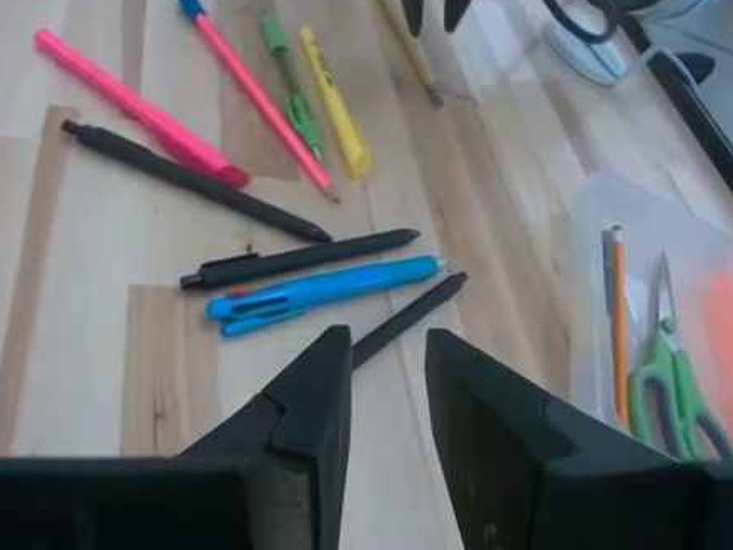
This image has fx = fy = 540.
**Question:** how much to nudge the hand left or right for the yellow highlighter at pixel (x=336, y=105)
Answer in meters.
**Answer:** Left 0.013 meters.

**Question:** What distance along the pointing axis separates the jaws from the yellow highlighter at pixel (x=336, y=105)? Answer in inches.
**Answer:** About 10.6 inches.

